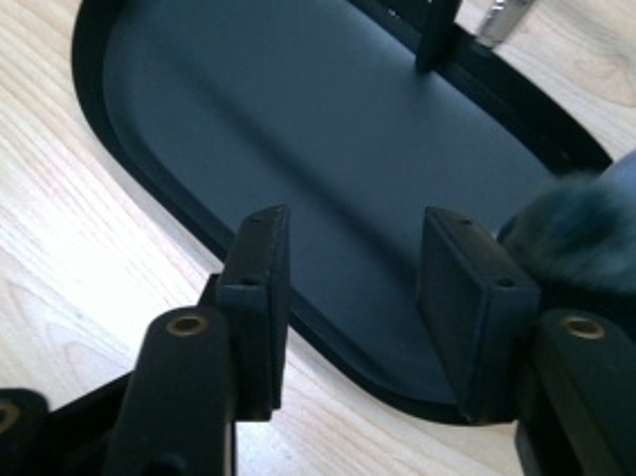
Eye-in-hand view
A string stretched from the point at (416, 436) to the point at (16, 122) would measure 27 cm.
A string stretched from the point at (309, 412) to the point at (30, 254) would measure 17 cm.
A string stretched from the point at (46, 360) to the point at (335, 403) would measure 15 cm.
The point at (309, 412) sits 24 cm from the camera.
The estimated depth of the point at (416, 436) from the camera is 24 cm.
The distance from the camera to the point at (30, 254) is 26 cm.
